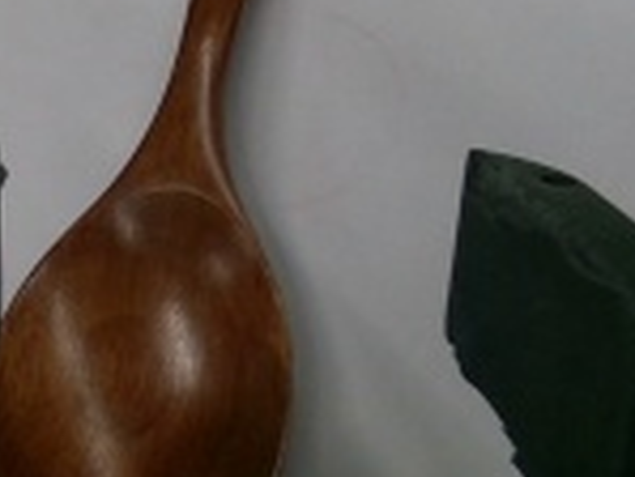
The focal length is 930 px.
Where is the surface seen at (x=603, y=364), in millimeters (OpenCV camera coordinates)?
(21, 9, 78)

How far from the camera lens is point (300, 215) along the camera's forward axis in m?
0.141

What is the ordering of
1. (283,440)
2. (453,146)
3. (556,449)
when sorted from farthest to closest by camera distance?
(453,146)
(283,440)
(556,449)

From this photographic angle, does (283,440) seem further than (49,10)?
No

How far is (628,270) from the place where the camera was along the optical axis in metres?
0.079

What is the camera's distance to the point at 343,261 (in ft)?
0.450

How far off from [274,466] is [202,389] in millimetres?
13

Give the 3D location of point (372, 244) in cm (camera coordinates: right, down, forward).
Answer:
(0.7, 0.1, 13.8)

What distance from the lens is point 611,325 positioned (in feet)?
0.252

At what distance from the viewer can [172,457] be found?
117 millimetres

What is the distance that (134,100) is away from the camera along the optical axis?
15.1 cm

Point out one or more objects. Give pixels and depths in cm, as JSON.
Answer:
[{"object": "long brown wooden spoon", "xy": [159, 321], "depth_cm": 12.3}]

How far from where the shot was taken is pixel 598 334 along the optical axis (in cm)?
7.9

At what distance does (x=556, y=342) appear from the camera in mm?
85

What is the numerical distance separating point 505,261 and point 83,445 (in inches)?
2.28

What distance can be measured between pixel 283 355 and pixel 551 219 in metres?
0.047

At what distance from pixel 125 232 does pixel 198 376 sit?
0.023 meters

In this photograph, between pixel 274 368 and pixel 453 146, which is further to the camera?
pixel 453 146
